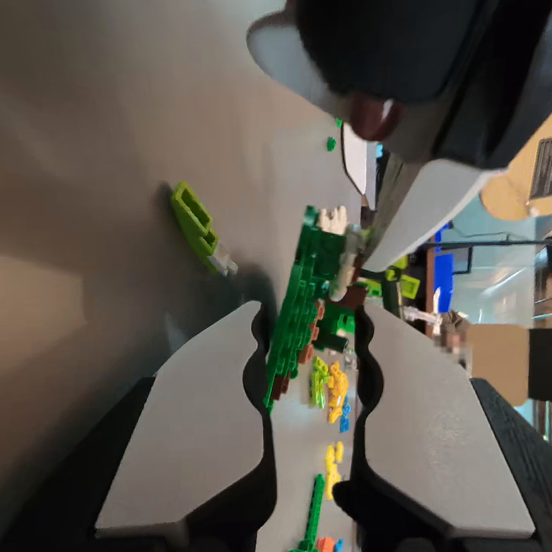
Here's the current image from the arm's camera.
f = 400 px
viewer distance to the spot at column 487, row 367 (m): 1.54
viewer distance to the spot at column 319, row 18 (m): 0.07
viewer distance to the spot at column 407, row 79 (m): 0.07
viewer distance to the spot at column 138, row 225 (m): 0.12
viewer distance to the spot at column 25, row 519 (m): 0.06
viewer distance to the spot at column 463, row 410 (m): 0.08
